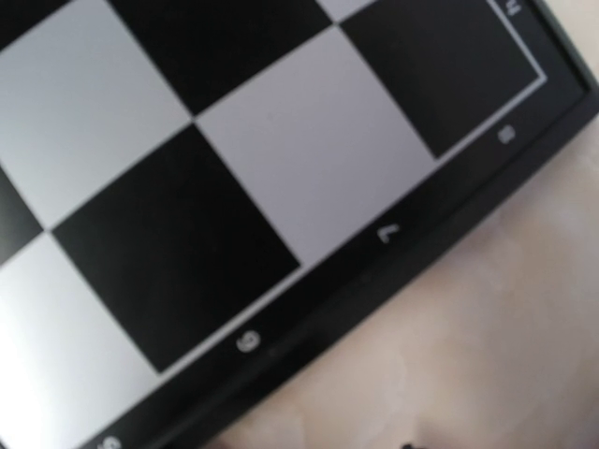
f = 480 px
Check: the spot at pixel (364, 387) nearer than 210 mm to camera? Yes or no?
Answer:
yes
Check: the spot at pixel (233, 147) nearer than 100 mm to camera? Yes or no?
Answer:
yes
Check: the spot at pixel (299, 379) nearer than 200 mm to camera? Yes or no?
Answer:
yes
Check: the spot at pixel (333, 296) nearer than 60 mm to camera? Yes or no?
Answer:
no
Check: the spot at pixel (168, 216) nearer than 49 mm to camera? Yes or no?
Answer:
no
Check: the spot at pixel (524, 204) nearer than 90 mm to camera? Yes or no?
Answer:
no
